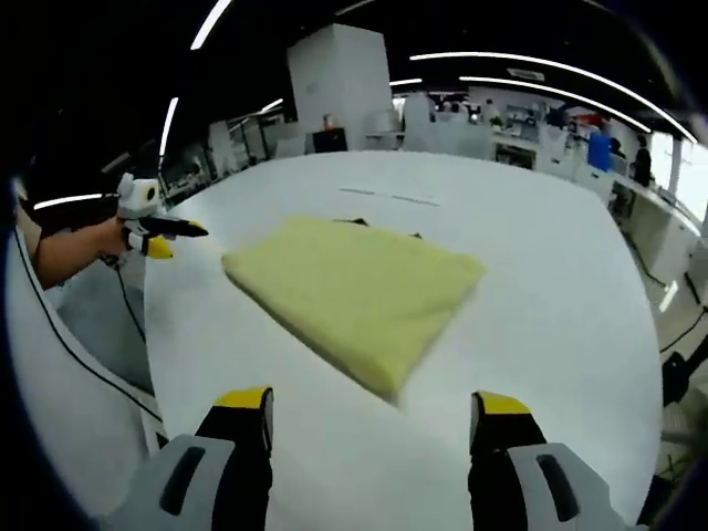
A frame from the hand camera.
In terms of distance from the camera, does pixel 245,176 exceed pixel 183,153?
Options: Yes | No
No
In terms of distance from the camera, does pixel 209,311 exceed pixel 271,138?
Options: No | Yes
No
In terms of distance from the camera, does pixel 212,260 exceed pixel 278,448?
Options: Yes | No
Yes
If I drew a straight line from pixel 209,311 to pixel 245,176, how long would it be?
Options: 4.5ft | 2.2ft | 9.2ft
4.5ft
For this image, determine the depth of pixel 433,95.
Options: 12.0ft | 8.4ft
12.0ft
